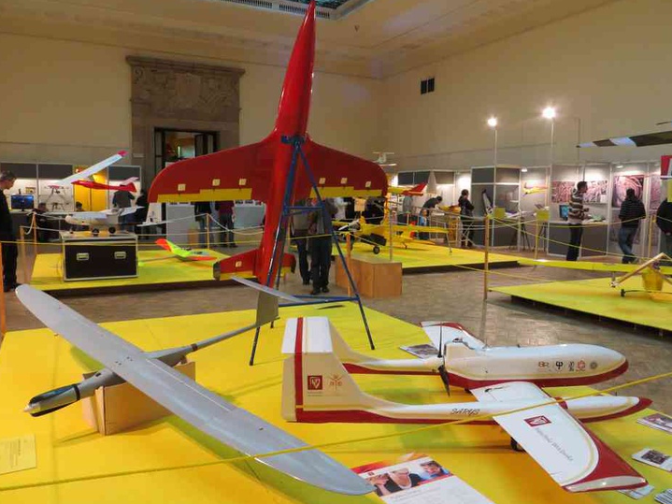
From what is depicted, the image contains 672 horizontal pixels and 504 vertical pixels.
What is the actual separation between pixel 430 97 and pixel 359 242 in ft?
28.5

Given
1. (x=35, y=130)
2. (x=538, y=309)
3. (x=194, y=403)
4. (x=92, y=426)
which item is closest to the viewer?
(x=194, y=403)

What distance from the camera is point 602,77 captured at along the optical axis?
13.5m

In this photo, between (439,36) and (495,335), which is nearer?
(495,335)

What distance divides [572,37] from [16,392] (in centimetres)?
1539

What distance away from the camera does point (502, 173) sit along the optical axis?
1527cm

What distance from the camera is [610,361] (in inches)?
134

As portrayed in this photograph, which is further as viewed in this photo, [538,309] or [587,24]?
[587,24]

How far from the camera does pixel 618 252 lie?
12.7 m

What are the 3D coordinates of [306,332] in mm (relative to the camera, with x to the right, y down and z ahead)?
(-179, 480, 3104)

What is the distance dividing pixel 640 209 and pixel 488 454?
9127 mm

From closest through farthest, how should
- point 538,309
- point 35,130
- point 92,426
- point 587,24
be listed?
point 92,426 → point 538,309 → point 587,24 → point 35,130

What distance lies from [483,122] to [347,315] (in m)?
12.9

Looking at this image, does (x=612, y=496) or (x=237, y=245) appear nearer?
(x=612, y=496)

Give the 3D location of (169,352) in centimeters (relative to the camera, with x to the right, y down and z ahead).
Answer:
(-110, 66, 342)

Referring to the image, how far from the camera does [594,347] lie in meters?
3.48

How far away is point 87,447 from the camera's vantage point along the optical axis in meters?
3.01

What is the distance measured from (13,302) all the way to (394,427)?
20.8 feet

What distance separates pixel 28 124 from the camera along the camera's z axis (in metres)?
16.4

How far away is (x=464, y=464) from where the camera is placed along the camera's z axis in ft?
9.32

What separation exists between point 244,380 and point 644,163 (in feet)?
37.3

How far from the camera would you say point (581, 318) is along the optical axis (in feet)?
21.8

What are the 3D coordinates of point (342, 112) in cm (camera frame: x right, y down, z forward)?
(27, -576, 2134)
